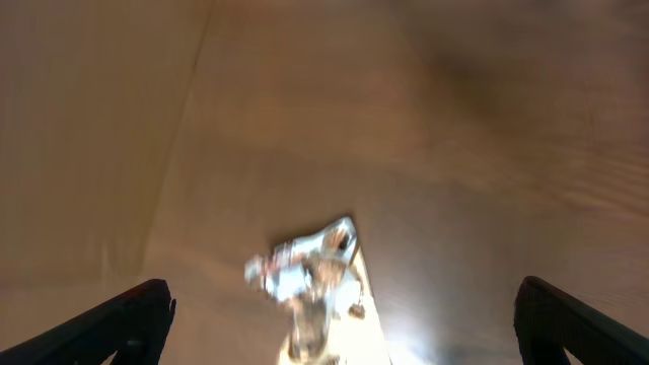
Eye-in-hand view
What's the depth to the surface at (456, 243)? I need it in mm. It's roughly 416 mm from the lens.
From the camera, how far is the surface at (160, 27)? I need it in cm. The surface at (160, 27) sits about 51.3 cm away.
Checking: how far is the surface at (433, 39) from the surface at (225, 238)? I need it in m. roughly 0.429 m
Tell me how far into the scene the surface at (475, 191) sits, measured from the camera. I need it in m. The surface at (475, 191) sits about 0.417 m away.
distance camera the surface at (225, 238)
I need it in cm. Close to 52.1 cm.
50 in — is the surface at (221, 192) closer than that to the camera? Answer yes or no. yes
